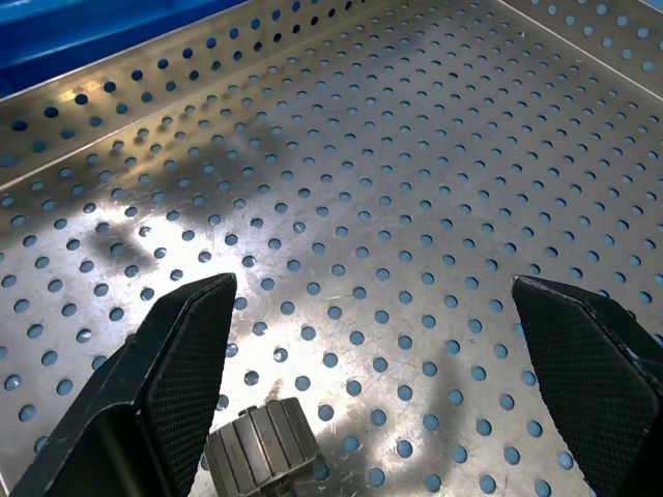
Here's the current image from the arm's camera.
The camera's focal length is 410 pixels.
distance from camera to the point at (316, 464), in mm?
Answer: 148 millimetres.
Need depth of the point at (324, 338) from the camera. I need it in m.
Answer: 0.17 metres.
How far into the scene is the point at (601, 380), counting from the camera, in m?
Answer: 0.07 metres.
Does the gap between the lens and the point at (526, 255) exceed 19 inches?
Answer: No.
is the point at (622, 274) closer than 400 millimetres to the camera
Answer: Yes.
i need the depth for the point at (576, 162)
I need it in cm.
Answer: 22 centimetres.
